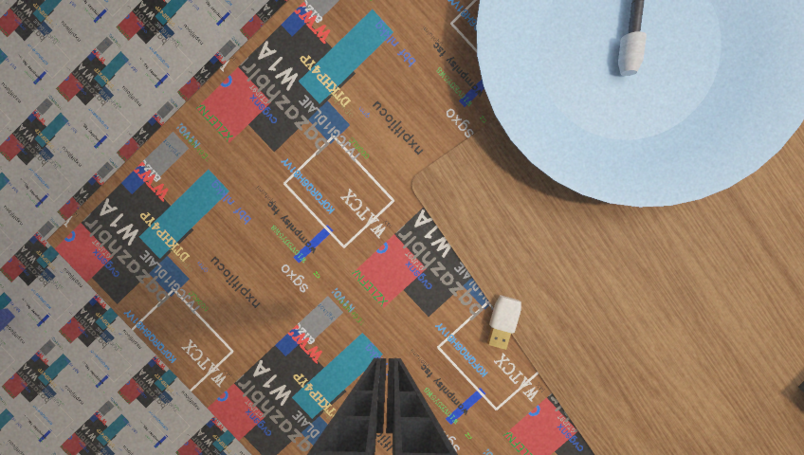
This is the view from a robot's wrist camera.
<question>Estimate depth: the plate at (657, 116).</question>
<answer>20.9 cm</answer>
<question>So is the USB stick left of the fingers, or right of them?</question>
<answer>right</answer>
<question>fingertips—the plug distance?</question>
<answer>22.8 cm</answer>
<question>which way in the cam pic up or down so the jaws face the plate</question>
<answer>up</answer>
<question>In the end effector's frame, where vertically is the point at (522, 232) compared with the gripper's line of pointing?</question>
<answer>up: 5.1 cm</answer>
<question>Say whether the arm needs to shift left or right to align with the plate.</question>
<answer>right</answer>
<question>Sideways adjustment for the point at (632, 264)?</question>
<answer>right: 16.0 cm</answer>
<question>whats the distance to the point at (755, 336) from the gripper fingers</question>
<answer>25.4 cm</answer>
